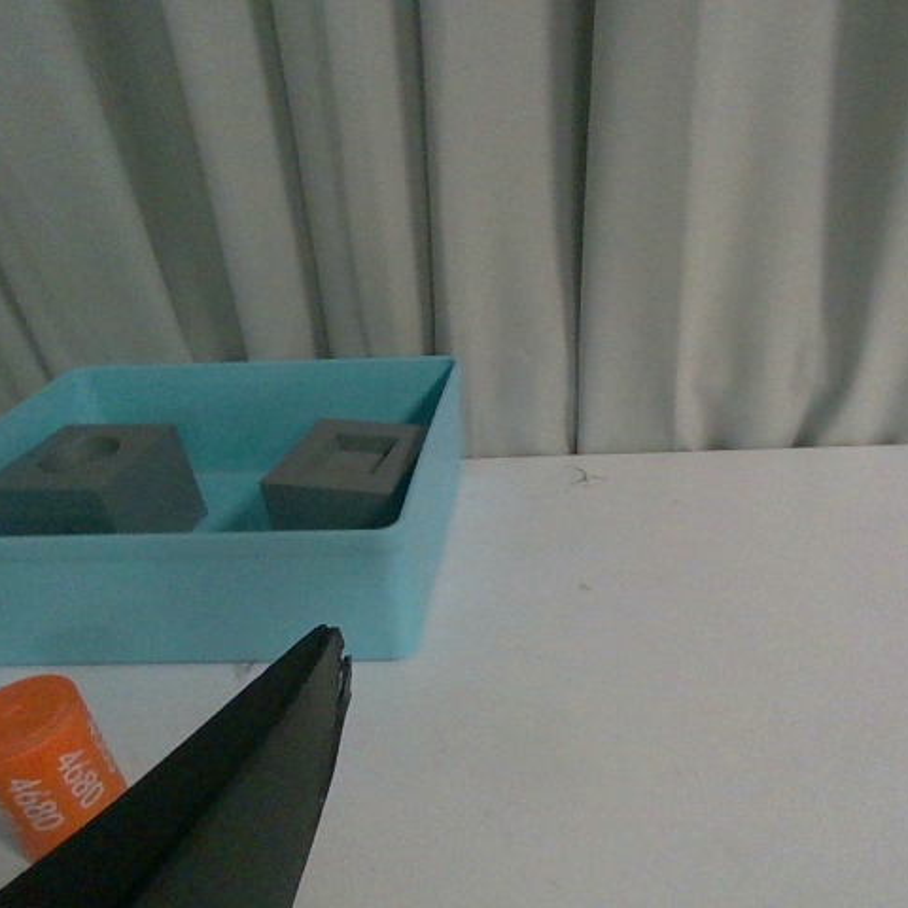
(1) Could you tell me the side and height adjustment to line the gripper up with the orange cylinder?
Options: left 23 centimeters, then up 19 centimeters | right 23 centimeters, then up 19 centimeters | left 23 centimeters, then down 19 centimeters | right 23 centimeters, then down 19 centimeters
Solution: left 23 centimeters, then down 19 centimeters
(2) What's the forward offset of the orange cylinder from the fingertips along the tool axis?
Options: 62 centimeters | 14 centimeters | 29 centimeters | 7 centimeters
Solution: 14 centimeters
